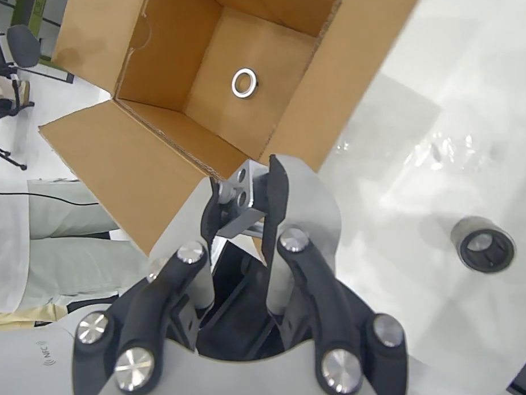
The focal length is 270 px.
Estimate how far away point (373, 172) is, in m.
0.390
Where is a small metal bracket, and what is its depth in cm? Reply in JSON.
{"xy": [242, 180], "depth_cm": 12.3}
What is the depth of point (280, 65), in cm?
45.3
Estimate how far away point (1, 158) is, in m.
2.614
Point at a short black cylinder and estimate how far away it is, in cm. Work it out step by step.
Pixel: (484, 249)
Endpoints: (466, 265), (497, 226)
Size in pixels = sqrt((497 - 466)**2 + (265 - 226)**2) = 50 px
Physical size ~ 5.2 cm
Depth = focal length * physical size / size in pixels = 270 * 5.2 / 50 = 28.1 cm
